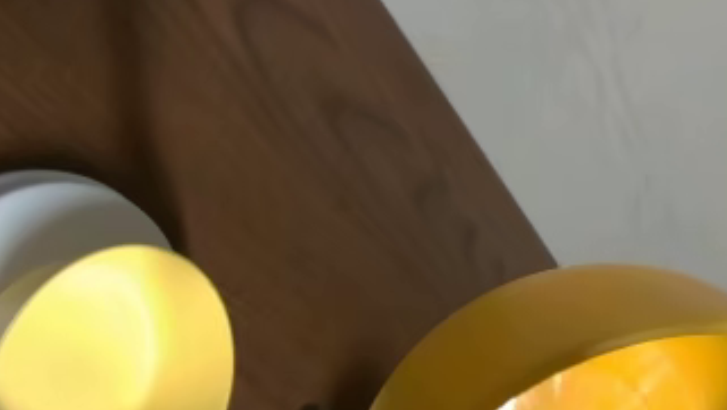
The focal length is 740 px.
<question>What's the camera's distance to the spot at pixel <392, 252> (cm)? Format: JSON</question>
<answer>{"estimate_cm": 59.6}</answer>
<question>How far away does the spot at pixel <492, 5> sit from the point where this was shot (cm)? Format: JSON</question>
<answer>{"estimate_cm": 54.1}</answer>
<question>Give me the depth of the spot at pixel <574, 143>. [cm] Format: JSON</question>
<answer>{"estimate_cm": 65.7}</answer>
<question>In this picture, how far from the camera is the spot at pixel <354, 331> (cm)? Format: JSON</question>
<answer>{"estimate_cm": 56.1}</answer>
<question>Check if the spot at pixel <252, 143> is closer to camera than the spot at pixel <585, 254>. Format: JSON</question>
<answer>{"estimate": true}</answer>
